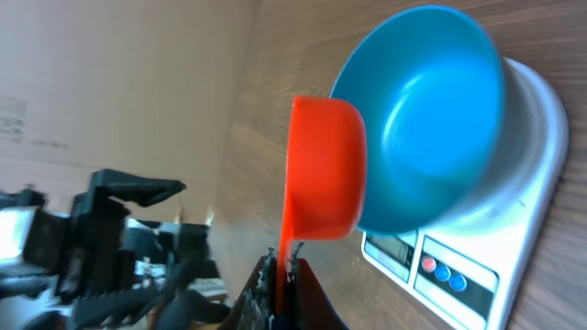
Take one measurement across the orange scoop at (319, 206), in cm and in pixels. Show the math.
Physical size ≈ 2.5 cm
Edge pixels: (284, 204), (361, 210)
Size in pixels = sqrt((361 - 284)^2 + (210 - 204)^2) = 77 px
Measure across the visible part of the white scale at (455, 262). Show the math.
Physical size ≈ 18.5 cm
Edge pixels: (418, 300), (565, 118)
Size in pixels = sqrt((565 - 418)^2 + (300 - 118)^2) = 234 px
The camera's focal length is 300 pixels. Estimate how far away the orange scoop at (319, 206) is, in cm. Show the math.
Depth = focal length * physical size / size in pixels = 300 * 2.5 / 77 = 9.7 cm
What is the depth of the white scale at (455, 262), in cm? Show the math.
Depth = focal length * physical size / size in pixels = 300 * 18.5 / 234 = 23.7 cm
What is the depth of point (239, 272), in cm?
71.5
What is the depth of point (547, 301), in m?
0.203
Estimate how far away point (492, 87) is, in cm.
21.2
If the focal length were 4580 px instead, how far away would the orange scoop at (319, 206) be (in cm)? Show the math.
Depth = focal length * physical size / size in pixels = 4580 * 2.5 / 77 = 148.7 cm
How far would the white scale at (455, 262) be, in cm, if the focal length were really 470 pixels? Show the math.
Depth = focal length * physical size / size in pixels = 470 * 18.5 / 234 = 37.2 cm
